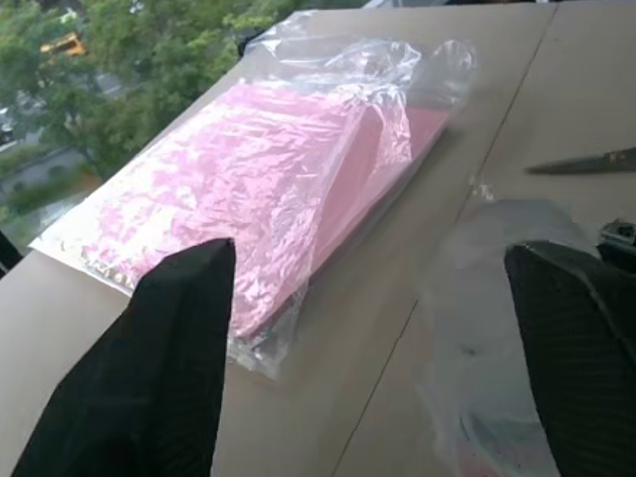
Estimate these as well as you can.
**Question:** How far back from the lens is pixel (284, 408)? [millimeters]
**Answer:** 340 mm

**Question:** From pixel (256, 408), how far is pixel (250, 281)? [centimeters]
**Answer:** 8.7 cm

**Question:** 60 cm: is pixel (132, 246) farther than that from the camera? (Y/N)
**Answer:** N

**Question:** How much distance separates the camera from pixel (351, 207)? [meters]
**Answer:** 0.415 m

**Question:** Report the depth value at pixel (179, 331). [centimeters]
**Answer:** 7.1 cm

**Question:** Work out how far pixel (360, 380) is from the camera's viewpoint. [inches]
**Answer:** 13.4 in

